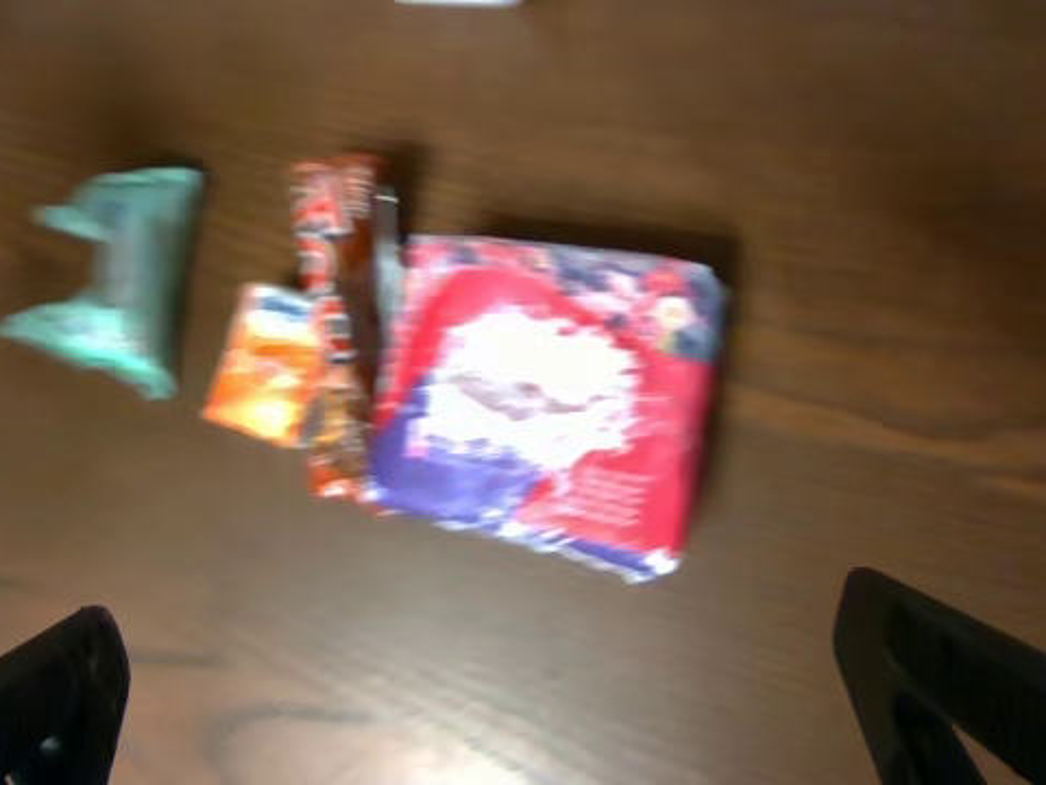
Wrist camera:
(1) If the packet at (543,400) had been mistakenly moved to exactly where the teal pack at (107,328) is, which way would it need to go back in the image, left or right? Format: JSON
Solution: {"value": "right"}
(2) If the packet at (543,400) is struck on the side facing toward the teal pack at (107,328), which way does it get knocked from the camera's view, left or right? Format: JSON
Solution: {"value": "right"}
